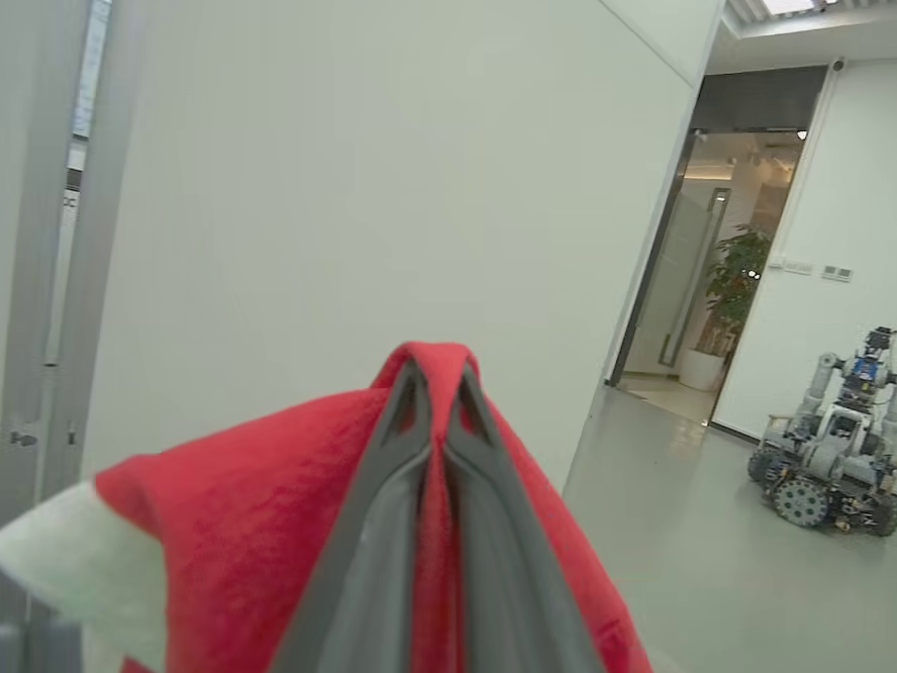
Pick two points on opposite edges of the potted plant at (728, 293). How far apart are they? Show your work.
Real size ≈ 130.2 cm
Edge pixels: (699, 389), (749, 226)
Size in the image = √((749 − 699)² + (389 − 226)²) = 170 px
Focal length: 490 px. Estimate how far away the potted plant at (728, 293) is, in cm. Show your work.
Distance = focal length × real size ÷ size in the image = 490 × 130.2 ÷ 170 = 375.3 cm
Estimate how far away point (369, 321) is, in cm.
72.5
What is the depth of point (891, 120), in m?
2.725
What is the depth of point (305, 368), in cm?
68.8
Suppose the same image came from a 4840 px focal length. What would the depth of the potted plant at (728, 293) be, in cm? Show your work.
Distance = focal length × real size ÷ size in the image = 4840 × 130.2 ÷ 170 = 3706.9 cm
